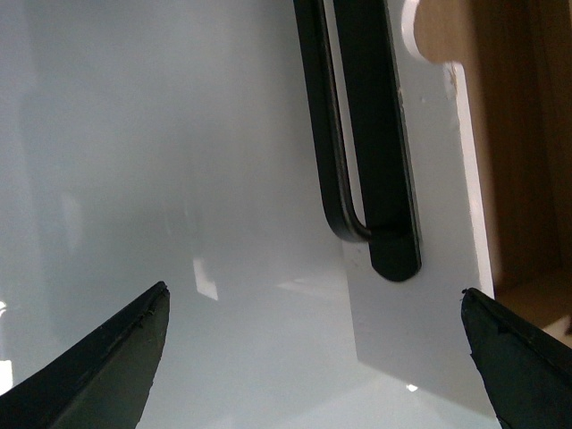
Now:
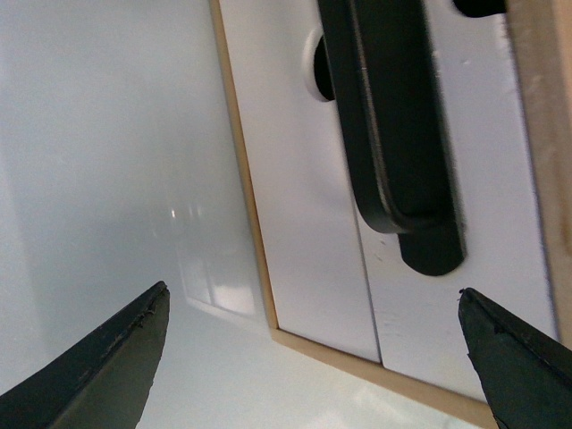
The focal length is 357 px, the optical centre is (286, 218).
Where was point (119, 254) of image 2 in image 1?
[256, 228]
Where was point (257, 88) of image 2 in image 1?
hidden
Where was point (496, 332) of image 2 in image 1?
on the gripper
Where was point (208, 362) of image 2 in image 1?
[309, 318]
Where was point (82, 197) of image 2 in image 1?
[236, 183]
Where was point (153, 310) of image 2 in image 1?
on the gripper
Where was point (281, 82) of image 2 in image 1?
hidden
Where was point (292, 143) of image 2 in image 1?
hidden
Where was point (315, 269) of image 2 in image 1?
hidden
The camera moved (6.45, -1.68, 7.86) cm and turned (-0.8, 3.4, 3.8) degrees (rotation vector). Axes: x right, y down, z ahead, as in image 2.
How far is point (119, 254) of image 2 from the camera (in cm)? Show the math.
Same point in image 1: (256, 228)
Lens distortion: small
Without the rotation = (256, 228) rotated by (0.8, -3.4, -3.8) degrees = (235, 226)
Parallax in x = 235 - 119 = 116 px
Pixels from centre = 235 - 286 = -51 px
Depth = (focal length * move right - pixels from centre * move ahead) / parallax = (357 * 6.45 - (-51) * 7.86) / 116 = (2302.65 - (-400.86)) / 116 = 2703.51 / 116 = 23.3 cm
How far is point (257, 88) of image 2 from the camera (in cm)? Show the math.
Same point in image 1: hidden, so can't triangulate
Depth by eye: about 23.9 cm
